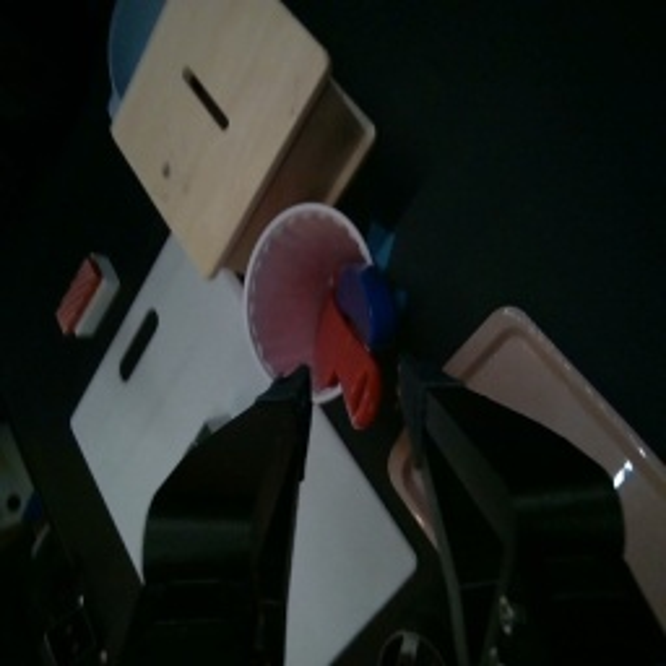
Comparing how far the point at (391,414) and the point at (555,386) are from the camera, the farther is the point at (391,414).
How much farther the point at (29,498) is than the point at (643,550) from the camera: 0.27 metres.
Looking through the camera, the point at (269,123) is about 0.30 metres away.
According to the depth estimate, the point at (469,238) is 0.34 metres from the camera.
